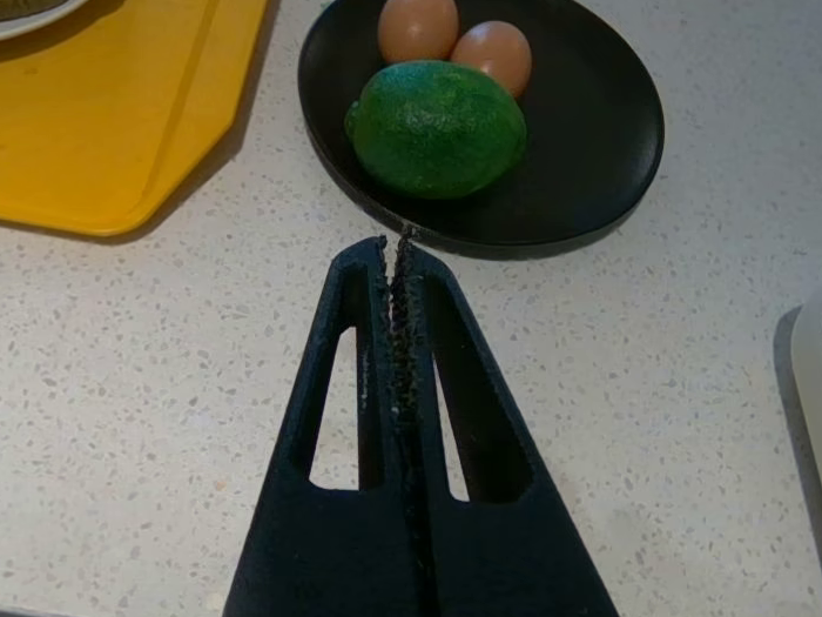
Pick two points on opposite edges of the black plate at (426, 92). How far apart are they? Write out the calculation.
Real size ≈ 20.0 cm
Edge pixels: (302, 48), (655, 174)
Apparent size = sqrt((655 - 302)^2 + (174 - 48)^2) = 375 px
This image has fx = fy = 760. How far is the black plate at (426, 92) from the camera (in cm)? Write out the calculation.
Depth = focal length * real size / apparent size = 760 * 20.0 / 375 = 40.5 cm
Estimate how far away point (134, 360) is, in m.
0.339
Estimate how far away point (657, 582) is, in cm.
31.7
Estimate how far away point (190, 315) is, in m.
0.353
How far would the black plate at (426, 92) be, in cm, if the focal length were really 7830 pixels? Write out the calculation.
Depth = focal length * real size / apparent size = 7830 * 20.0 / 375 = 417.6 cm
